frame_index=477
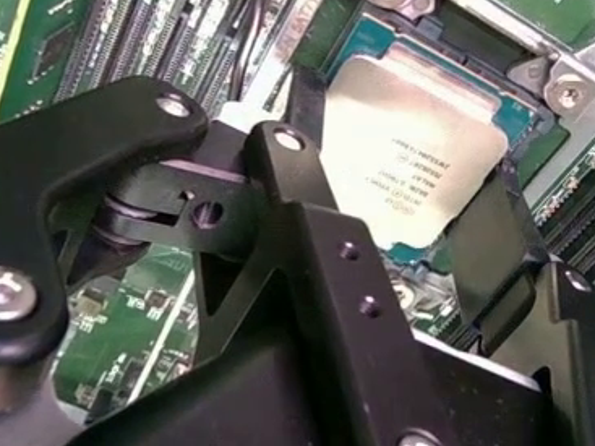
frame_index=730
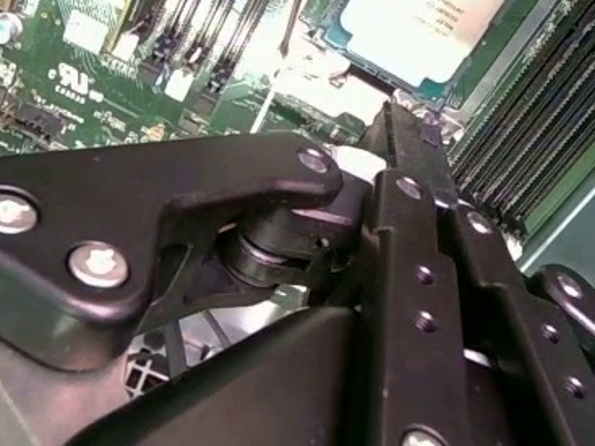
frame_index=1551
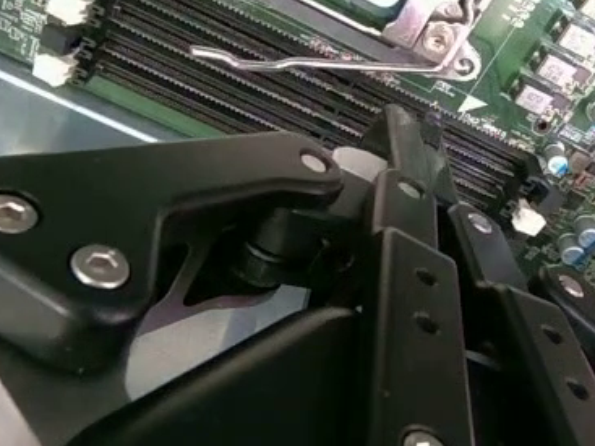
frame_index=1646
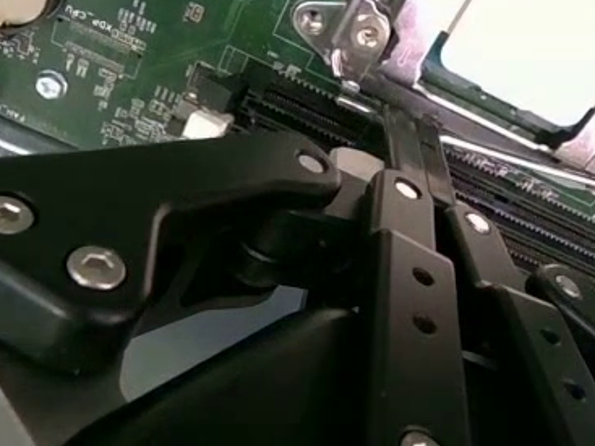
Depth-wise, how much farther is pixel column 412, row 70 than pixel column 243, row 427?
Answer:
75 mm
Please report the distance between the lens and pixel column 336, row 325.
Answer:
87 mm
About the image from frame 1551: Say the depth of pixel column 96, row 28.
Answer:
182 mm
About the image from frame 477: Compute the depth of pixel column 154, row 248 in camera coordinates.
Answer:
183 mm
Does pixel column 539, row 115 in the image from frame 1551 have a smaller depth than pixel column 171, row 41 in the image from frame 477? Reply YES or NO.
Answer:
NO
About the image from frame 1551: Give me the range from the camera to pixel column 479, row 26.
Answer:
176 mm
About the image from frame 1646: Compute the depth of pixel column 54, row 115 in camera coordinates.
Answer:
173 mm
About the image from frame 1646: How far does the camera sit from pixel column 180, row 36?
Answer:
155 mm
